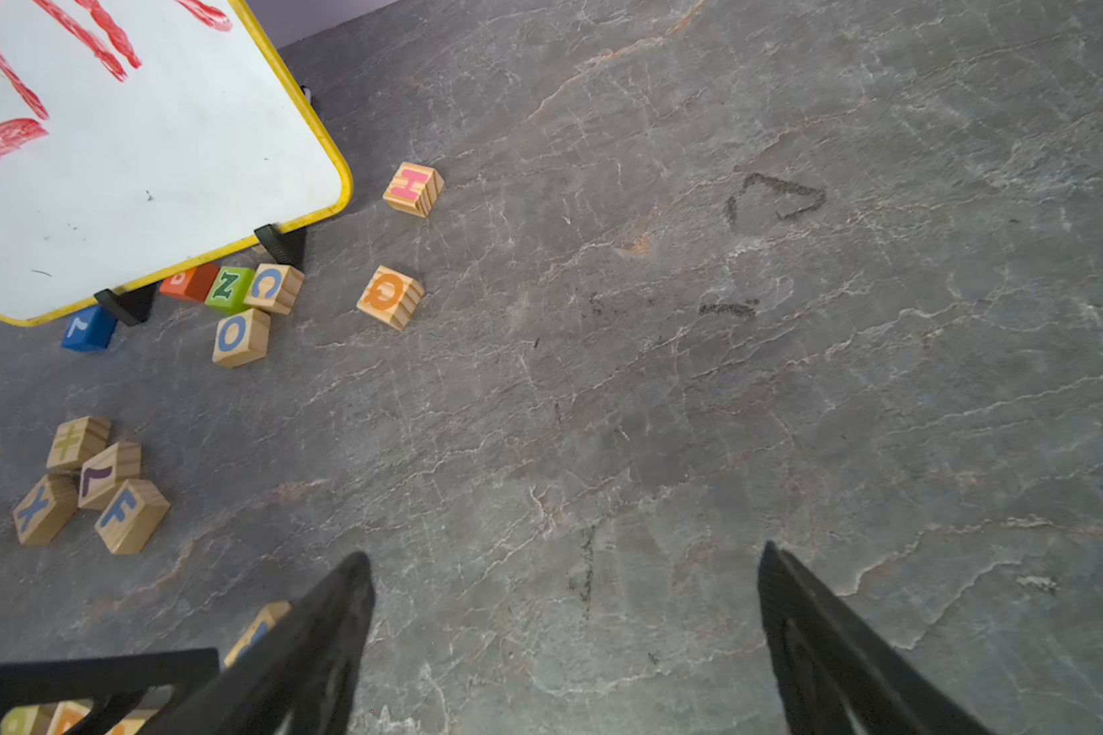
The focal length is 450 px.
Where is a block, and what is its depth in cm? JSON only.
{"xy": [137, 509], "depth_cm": 27.0}
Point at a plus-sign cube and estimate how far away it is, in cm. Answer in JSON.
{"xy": [79, 442], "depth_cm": 30.4}
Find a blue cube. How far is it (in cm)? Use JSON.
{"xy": [88, 334], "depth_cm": 34.5}
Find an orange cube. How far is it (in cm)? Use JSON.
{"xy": [190, 284], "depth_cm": 33.3}
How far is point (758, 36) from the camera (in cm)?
28.7
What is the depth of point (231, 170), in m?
0.287
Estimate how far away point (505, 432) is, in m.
0.238
